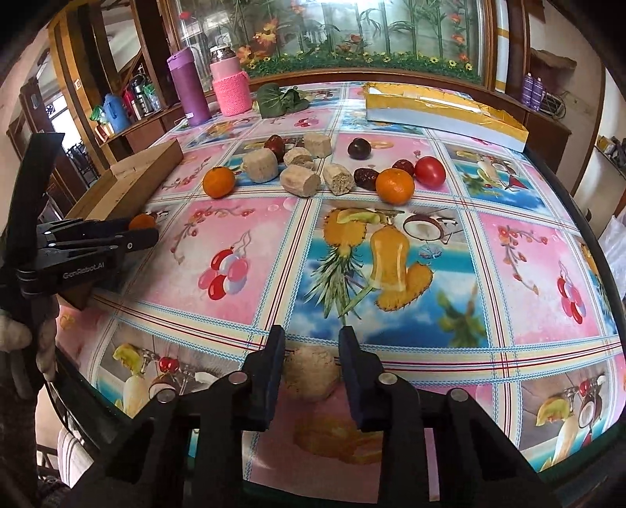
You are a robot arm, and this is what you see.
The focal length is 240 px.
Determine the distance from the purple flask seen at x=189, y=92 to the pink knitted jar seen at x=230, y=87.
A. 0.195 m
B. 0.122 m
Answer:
B.
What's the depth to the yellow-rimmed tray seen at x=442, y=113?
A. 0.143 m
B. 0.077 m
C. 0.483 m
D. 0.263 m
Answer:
D.
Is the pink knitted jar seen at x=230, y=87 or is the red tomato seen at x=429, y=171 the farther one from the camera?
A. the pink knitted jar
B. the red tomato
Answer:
A.
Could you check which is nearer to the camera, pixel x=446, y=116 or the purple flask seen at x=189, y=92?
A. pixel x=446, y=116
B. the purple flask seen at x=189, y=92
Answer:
A.
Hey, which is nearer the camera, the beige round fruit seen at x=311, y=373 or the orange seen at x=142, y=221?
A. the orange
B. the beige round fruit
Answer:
B.
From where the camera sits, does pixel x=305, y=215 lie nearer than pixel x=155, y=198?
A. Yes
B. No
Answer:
A.
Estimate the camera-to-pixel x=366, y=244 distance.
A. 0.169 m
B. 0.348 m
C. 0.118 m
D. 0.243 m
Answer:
A.
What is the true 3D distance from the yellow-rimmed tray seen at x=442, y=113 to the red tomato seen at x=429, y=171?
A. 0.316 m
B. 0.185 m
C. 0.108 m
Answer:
B.
